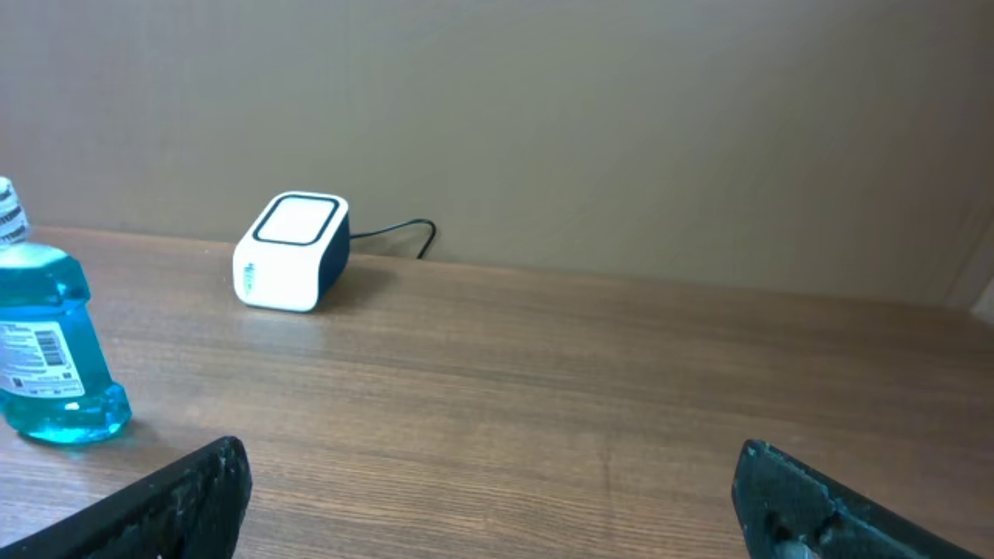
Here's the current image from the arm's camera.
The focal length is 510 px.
Operator: The blue mouthwash bottle near 64,402 — left of the gripper or not?
Robot: yes
Operator: How deep is the white barcode scanner near 291,250 relative to the fingertips, in the gripper's pointing direction in inches? A rough figure will do.
Robot: approx. 15 inches
Operator: What lateral offset do the fingertips have to make up to be aligned with the white barcode scanner near 291,250 in inches? A rough figure will do.
Robot: left 8 inches
Operator: I need the approach-axis distance from the fingertips to the blue mouthwash bottle near 64,402. I need it in inches. A rough figure will do.
Robot: approx. 7 inches
